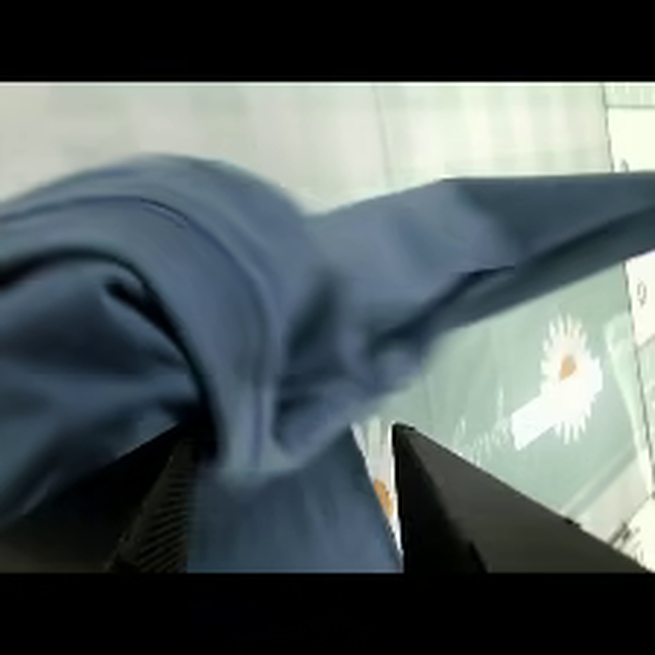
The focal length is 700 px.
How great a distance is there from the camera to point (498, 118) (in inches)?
23.50

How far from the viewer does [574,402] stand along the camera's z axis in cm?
67.5

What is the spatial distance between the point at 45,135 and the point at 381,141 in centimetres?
24.5

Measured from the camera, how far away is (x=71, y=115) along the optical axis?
32.2cm

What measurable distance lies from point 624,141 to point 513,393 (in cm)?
37.8

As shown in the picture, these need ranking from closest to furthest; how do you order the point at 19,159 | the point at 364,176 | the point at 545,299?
1. the point at 19,159
2. the point at 364,176
3. the point at 545,299

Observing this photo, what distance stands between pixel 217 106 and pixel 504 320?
320 millimetres

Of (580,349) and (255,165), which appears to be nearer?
(255,165)

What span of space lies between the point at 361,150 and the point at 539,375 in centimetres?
28.7

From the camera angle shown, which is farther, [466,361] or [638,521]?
[638,521]

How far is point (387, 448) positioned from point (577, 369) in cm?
29.8

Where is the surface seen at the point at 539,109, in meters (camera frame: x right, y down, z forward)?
(0.217, -0.212, 0.649)

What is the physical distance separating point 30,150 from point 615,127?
2.217 ft

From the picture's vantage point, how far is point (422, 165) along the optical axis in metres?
0.52

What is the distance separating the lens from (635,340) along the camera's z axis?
78.3 cm

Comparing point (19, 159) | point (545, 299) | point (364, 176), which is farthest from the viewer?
point (545, 299)

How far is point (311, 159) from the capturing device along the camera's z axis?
0.43 m

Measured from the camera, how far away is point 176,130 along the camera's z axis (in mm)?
363

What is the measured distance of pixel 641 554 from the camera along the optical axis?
76.4 centimetres

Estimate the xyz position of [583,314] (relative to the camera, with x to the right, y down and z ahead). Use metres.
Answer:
(0.277, -0.024, 0.699)

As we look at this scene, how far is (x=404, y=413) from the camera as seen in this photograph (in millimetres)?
491

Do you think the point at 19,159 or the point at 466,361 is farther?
the point at 466,361

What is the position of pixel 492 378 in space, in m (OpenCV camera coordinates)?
(0.154, 0.033, 0.576)
